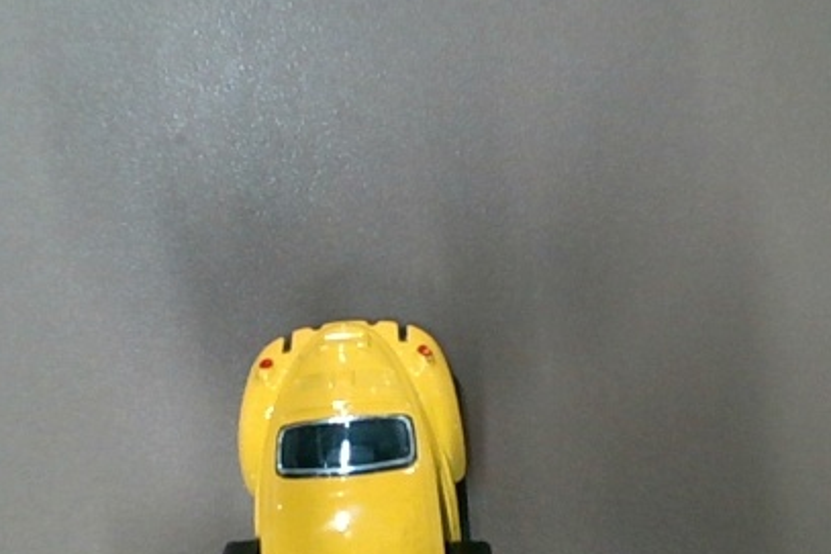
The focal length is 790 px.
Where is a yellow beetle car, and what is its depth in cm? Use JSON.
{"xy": [350, 420], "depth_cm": 15.3}
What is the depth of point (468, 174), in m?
0.180
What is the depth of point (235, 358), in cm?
18.1
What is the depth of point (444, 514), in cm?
16.2
